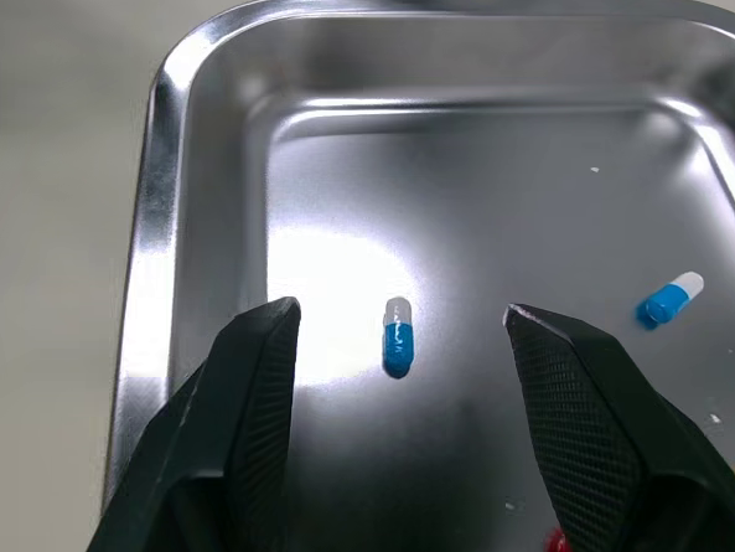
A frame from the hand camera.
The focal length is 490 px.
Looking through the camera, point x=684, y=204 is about 0.163 m away.
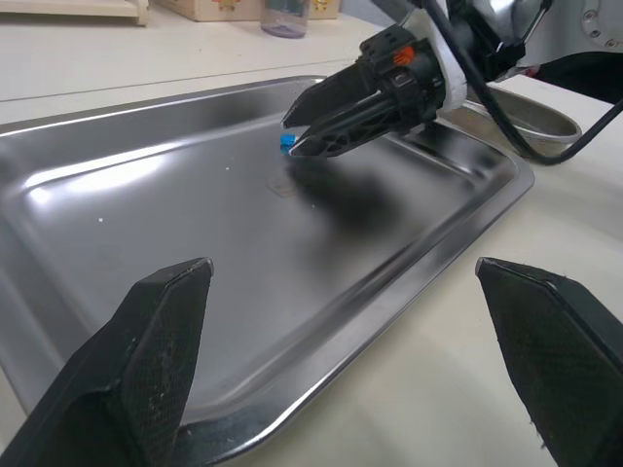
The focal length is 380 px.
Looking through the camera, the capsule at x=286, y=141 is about 0.272 m away.
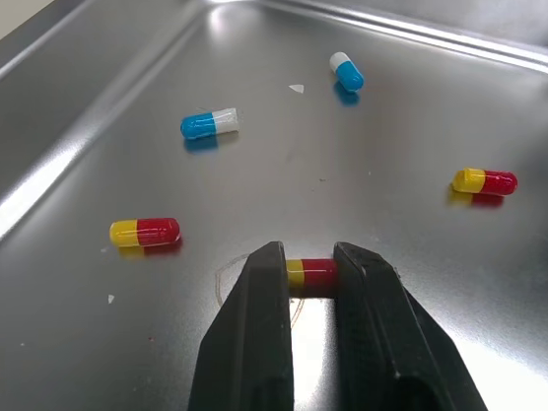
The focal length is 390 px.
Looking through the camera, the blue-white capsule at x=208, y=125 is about 0.124 m away.
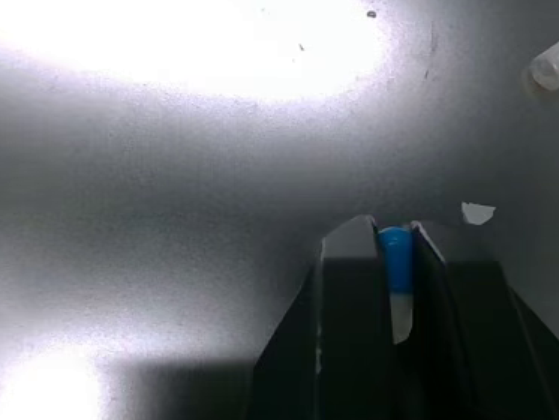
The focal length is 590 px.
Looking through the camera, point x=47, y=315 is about 0.103 m away.
